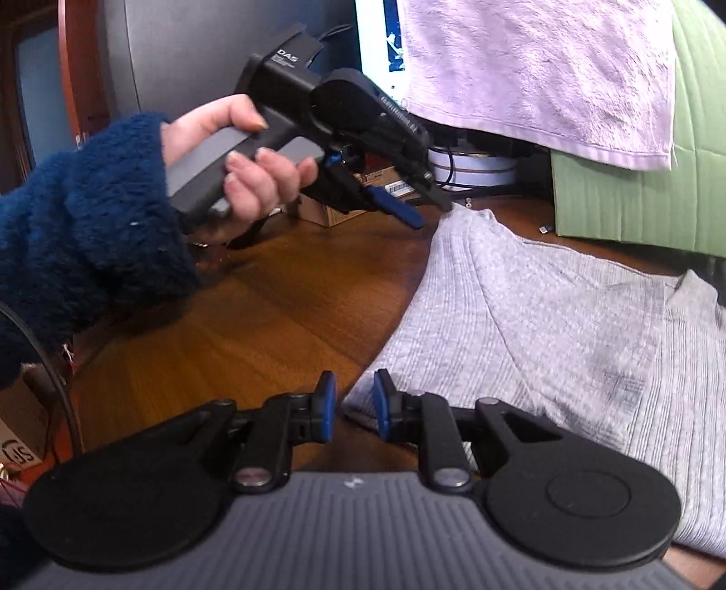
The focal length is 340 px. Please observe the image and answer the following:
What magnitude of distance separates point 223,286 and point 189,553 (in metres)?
0.28

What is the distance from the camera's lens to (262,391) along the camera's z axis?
0.626ft

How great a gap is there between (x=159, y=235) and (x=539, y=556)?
20.1cm

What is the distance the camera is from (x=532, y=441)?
7.1cm

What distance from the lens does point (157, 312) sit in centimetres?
28.2

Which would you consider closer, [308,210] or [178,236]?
[178,236]

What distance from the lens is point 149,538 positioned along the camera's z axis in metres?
0.04

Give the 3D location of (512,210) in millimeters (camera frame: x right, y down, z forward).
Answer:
(173, -104, 349)

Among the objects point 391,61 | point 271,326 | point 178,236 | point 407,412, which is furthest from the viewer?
point 391,61

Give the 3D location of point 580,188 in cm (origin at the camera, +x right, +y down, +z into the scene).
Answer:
(20.2, -10.5, 25.1)

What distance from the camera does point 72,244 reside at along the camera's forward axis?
14.5cm

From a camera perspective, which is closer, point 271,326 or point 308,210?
point 271,326

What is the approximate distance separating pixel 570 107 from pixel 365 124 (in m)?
0.17

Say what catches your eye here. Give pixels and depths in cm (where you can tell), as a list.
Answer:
- lilac towel (536, 68): 21.9 cm
- grey ribbed garment (566, 327)
- wooden bench (254, 317): 25.1 cm
- lit monitor (379, 41): 34.8 cm
- small cardboard box (344, 213)
- green quilted cover (635, 199): 21.6 cm

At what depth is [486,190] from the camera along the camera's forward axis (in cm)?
37.9

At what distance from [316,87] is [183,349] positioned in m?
0.21

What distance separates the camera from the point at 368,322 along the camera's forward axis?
0.23m

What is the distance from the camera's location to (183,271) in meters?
0.18
